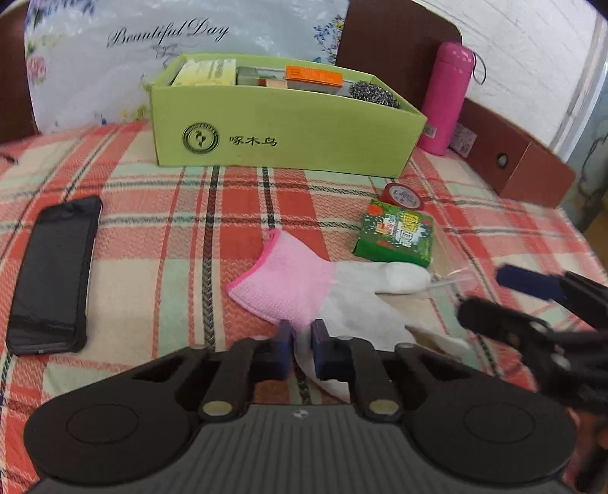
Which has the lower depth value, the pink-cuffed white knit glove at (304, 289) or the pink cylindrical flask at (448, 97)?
The pink-cuffed white knit glove.
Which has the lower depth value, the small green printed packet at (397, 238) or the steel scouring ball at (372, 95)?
The small green printed packet.
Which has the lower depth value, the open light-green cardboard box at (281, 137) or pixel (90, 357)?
Pixel (90, 357).
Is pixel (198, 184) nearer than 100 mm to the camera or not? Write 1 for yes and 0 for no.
0
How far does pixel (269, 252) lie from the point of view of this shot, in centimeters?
19.2 cm.
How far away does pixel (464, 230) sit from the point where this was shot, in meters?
0.293 m.
